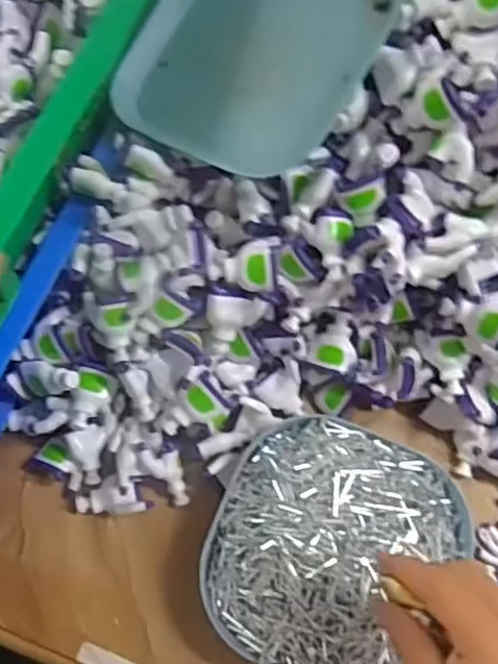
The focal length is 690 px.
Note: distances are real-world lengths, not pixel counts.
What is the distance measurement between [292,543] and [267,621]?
1.80 inches

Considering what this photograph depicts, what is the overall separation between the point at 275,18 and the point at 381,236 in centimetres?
14.3

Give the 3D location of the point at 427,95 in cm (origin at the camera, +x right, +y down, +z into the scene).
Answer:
(9.1, -12.1, 36.4)

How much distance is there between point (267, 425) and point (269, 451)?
0.02 metres

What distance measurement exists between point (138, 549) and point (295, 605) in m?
0.10

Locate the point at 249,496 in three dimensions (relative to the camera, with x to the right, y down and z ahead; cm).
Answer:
(0.0, 9.6, 39.9)

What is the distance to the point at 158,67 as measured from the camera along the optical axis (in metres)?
0.42

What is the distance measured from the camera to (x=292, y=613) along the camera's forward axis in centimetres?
37.9

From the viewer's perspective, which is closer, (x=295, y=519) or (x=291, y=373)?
(x=295, y=519)

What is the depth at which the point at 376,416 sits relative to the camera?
0.45 m

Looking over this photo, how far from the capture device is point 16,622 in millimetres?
387

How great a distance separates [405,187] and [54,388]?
0.744ft

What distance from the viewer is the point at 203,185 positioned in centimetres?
40.9

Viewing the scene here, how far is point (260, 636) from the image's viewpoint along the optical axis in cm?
37.7

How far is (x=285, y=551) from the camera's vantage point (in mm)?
377

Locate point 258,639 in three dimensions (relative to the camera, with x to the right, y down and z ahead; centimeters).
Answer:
(0.5, 17.0, 37.7)

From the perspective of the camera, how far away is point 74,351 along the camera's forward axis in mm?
398

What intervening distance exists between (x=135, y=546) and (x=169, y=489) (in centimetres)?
3.9

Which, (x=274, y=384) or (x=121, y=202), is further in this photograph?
(x=274, y=384)

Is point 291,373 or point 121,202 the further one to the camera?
point 291,373

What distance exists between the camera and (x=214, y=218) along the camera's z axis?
15.60 inches
